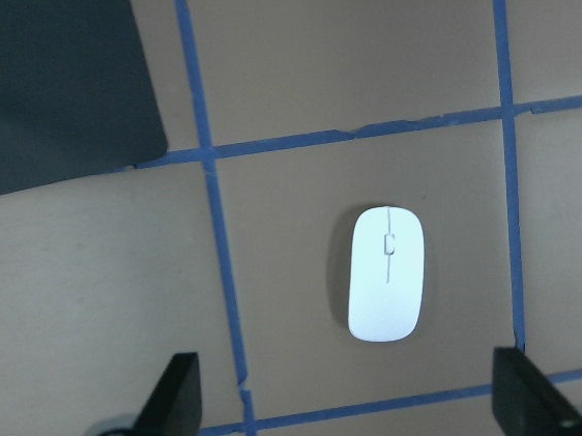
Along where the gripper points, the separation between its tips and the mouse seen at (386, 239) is 21.5 centimetres.
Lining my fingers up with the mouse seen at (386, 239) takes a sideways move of 4.9 centimetres to the right.
